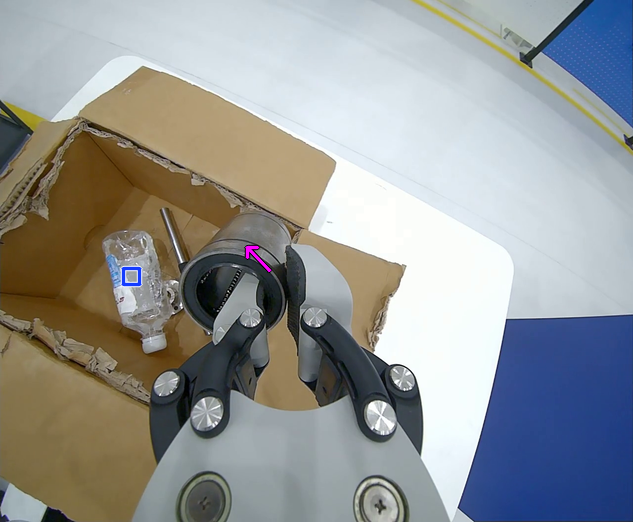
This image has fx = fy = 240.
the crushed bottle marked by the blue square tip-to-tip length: 17.6 centimetres.
